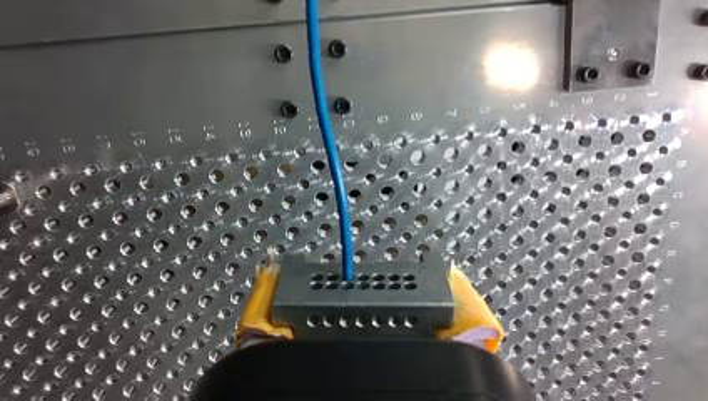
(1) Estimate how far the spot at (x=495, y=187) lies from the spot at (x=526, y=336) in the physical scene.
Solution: 111 millimetres
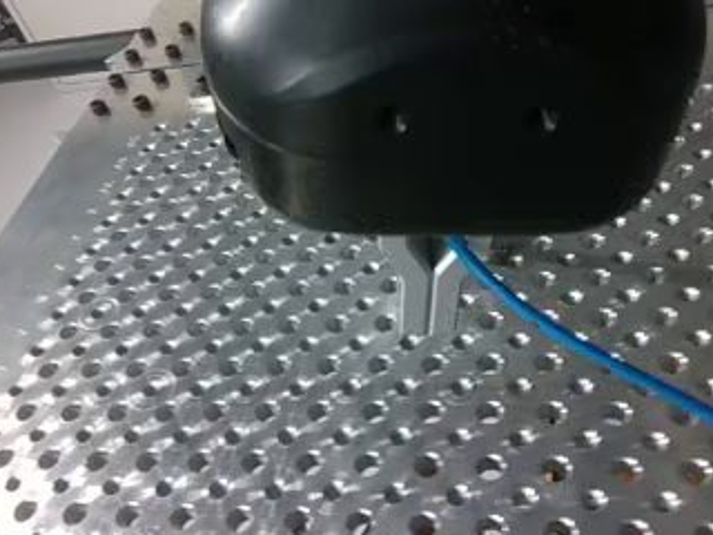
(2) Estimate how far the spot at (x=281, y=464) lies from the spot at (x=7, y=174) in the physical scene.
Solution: 1812 millimetres
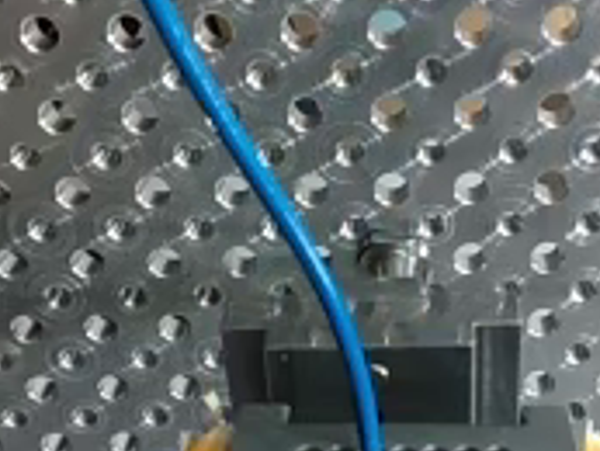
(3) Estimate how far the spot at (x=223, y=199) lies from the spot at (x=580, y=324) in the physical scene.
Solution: 101 millimetres
